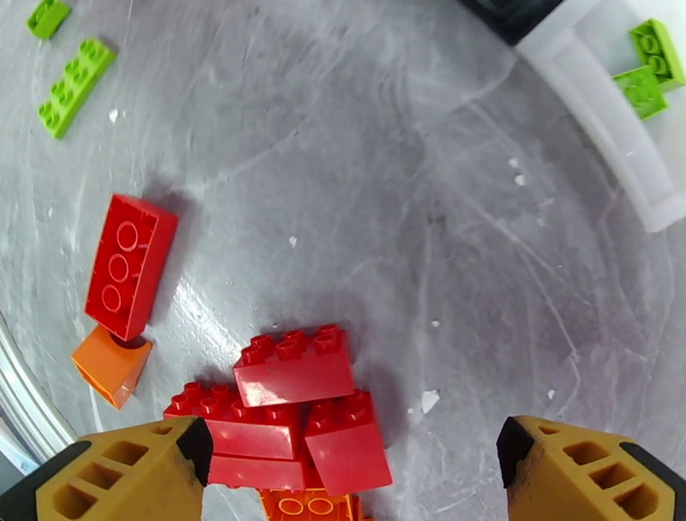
<question>Is it accurate to tell a viewer of this photo that the red lego at (344, 440) sits on the left side of the red studded plastic brick at (139, 230)?
A. no B. yes</question>
<answer>A</answer>
<question>Would choosing the red lego at (344, 440) be an error if the request was for whichever of the red lego at (344, 440) and the green lego at (93, 58) is further left in the image?
A. no B. yes</question>
<answer>B</answer>
<question>If this photo were flipped vertically, would the red studded plastic brick at (139, 230) appear on the left or right side of the gripper?
A. left B. right</question>
<answer>A</answer>
<question>Scrolling through this picture from its lower end, which of the red studded plastic brick at (139, 230) or the green lego at (93, 58) do you come across first?
A. the green lego B. the red studded plastic brick</question>
<answer>B</answer>
